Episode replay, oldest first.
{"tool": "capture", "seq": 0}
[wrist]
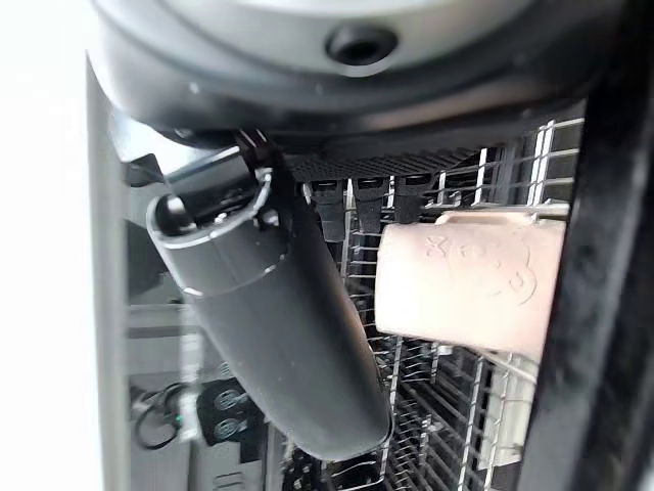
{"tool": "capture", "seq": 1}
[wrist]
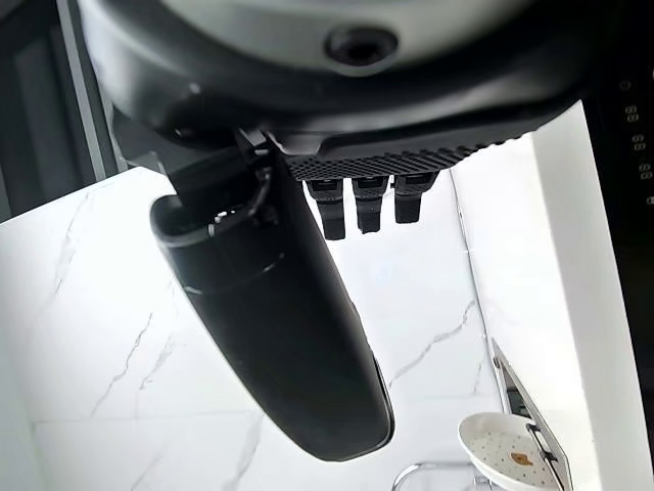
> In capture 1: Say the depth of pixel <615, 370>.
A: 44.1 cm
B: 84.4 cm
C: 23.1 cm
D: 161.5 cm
C
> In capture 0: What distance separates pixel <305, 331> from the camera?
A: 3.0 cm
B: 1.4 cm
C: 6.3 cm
C
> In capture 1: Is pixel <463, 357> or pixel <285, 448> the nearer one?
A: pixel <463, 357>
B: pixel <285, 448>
A
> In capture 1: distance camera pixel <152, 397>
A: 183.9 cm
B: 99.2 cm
B
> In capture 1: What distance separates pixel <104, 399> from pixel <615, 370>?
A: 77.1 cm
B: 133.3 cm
B
